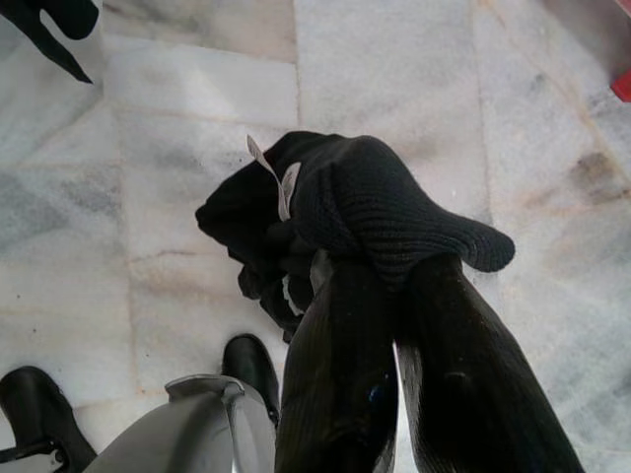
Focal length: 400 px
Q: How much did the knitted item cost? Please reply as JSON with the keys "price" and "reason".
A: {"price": null, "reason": "The photo can't show what it cost."}
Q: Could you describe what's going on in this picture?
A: Two shiny black gripper fingers reach in from the bottom and meet a dark bundle of fabric with pale tags on it. Below is a light stone floor, with black footwear and a grey curved object at the lower left. A bit of something red shows at the right edge.
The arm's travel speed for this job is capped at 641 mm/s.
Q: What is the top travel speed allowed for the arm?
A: 641 mm/s
Q: Say how far the bunched black knit cloth at pixel (355, 211) is from pixel (596, 151). [cm] Roughly is fine.
A: 87cm
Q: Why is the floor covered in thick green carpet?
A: It isn't carpeted; the floor is pale, veined stone in slabs.
